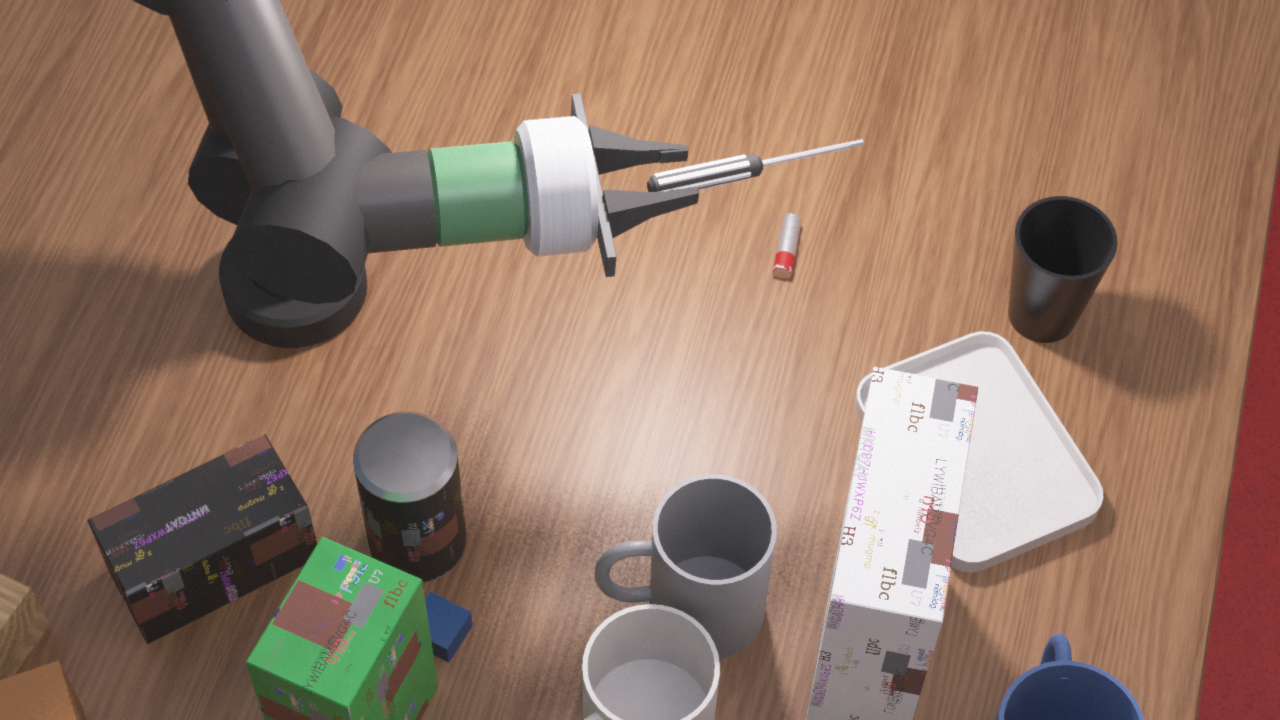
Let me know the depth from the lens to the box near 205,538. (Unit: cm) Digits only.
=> 140
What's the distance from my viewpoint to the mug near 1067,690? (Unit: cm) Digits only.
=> 135
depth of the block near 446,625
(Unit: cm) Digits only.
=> 143
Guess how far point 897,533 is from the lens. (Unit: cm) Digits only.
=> 124
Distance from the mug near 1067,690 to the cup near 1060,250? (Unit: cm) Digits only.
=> 36
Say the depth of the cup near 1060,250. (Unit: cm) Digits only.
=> 156
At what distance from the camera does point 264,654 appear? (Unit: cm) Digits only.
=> 126
